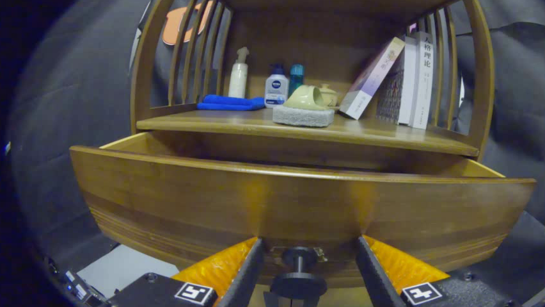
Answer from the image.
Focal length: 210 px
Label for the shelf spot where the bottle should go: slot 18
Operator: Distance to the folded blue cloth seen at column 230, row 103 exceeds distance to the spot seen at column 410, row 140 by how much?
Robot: ~24.0 cm
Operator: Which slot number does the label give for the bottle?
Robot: The label gives slot 18 for the bottle.
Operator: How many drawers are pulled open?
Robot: One
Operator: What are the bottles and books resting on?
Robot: They are resting on a wooden shelf above a drawer.
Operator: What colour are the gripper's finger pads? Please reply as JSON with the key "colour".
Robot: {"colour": "orange"}
